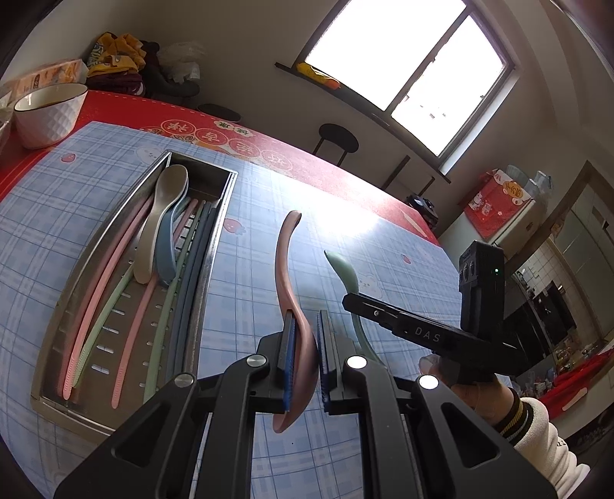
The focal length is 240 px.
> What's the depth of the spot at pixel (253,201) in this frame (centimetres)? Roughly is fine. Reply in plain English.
The image puts the spot at pixel (253,201) at a depth of 31cm.
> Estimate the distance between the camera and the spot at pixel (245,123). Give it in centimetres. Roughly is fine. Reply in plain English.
The camera sees the spot at pixel (245,123) at a depth of 110cm.
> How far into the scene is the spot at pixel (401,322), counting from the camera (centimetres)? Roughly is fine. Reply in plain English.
The camera's distance to the spot at pixel (401,322) comes out to 16cm.
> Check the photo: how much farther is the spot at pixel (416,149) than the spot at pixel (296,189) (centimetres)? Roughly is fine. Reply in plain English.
Relative to the camera, the spot at pixel (416,149) is deeper than the spot at pixel (296,189) by 99cm.
